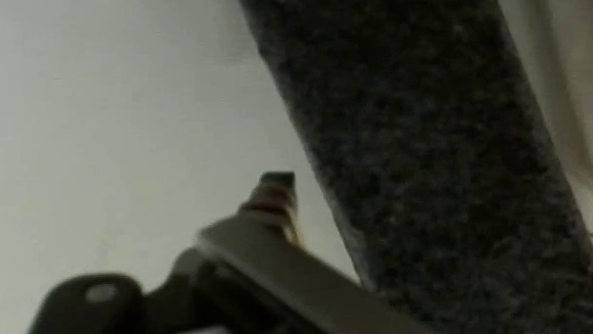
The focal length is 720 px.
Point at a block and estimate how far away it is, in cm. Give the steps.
Position in the image: (424, 115)
Edge pixels: (327, 196), (539, 111)
Apparent size = √((539 - 327)² + (196 - 111)²) = 228 px
Actual size ≈ 5.0 cm
Depth = focal length · actual size / apparent size = 720 · 5.0 / 228 = 15.8 cm
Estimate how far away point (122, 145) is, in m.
0.19
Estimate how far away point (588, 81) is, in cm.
18.1
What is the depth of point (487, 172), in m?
0.16
